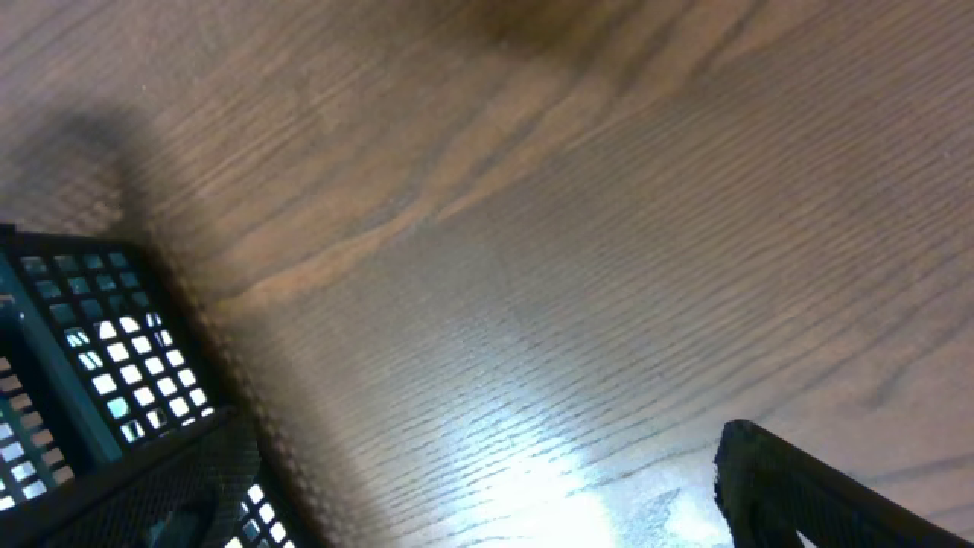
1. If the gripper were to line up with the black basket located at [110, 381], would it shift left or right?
I'm going with left.
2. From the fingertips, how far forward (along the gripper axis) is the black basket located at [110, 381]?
0.105 m from the fingertips.
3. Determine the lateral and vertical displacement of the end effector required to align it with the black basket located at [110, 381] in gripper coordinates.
Go 0.167 m left and 0.064 m down.
